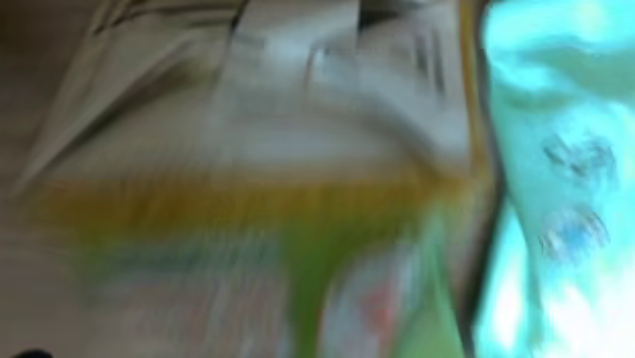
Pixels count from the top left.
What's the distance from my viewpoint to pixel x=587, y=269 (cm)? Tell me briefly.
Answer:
Pixel x=587, y=269 has a depth from the camera of 12.1 centimetres.
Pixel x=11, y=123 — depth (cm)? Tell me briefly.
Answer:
The distance from the camera to pixel x=11, y=123 is 13.5 centimetres.
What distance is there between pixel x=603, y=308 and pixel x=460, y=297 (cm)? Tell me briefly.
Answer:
The estimated distance from pixel x=460, y=297 to pixel x=603, y=308 is 4.1 centimetres.
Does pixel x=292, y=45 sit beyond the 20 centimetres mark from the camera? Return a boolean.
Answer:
False
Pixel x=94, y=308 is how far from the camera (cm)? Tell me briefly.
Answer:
The distance from the camera to pixel x=94, y=308 is 16.7 centimetres.
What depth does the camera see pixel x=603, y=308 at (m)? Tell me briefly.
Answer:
Pixel x=603, y=308 sits 0.126 metres from the camera.
